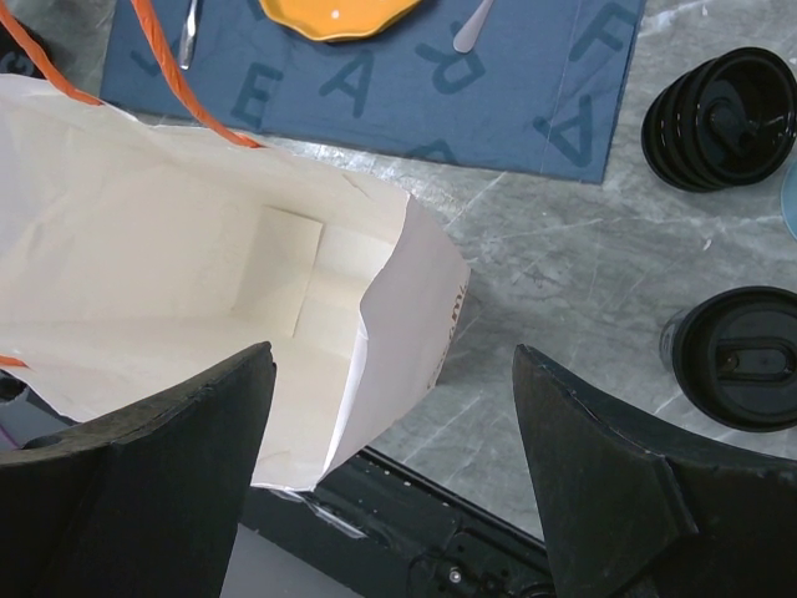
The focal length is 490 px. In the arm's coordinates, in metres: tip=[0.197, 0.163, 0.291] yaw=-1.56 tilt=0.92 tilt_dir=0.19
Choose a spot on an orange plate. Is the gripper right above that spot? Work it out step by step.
Orange plate: pixel (319, 19)
Where the gripper would land: (479, 327)
Offset right in the image: about -0.143 m
Offset up in the image: about 0.281 m
Image right, in the arm's axes = (cos(yaw), sin(yaw)) = (cos(-1.56), sin(-1.56)) = (0.011, -1.000)
Image up, in the arm's axes = (-sin(yaw), cos(yaw)) = (1.000, 0.011)
Move = offset right * image right + offset up * image up = -0.143 * (0.011, -1.000) + 0.281 * (1.000, 0.011) = (0.279, 0.146) m
Target = tip + move = (0.197, 0.163) + (0.279, 0.146) = (0.476, 0.309) m
Length of the move = sqrt(0.279^2 + 0.146^2) = 0.315 m
Lined up (within 0.02 m)? 0.315 >= 0.02, so no
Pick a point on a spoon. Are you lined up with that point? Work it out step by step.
Spoon: pixel (466, 37)
Where the gripper would land: (479, 327)
Offset right in the image: about -0.009 m
Offset up in the image: about 0.251 m
Image right, in the arm's axes = (cos(yaw), sin(yaw)) = (cos(-1.56), sin(-1.56)) = (0.011, -1.000)
Image up, in the arm's axes = (-sin(yaw), cos(yaw)) = (1.000, 0.011)
Move = offset right * image right + offset up * image up = -0.009 * (0.011, -1.000) + 0.251 * (1.000, 0.011) = (0.251, 0.012) m
Target = tip + move = (0.197, 0.163) + (0.251, 0.012) = (0.448, 0.175) m
Length of the move = sqrt(0.251^2 + 0.012^2) = 0.251 m
Lined up (within 0.02 m)? 0.251 >= 0.02, so no
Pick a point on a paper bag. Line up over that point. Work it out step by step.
Paper bag: pixel (165, 248)
Where the gripper would land: (479, 327)
Offset right in the image: about -0.211 m
Offset up in the image: about 0.058 m
Image right, in the arm's axes = (cos(yaw), sin(yaw)) = (cos(-1.56), sin(-1.56)) = (0.011, -1.000)
Image up, in the arm's axes = (-sin(yaw), cos(yaw)) = (1.000, 0.011)
Move = offset right * image right + offset up * image up = -0.211 * (0.011, -1.000) + 0.058 * (1.000, 0.011) = (0.056, 0.212) m
Target = tip + move = (0.197, 0.163) + (0.056, 0.212) = (0.253, 0.375) m
Length of the move = sqrt(0.056^2 + 0.212^2) = 0.219 m
Already lined up (within 0.02 m)? 0.219 >= 0.02, so no
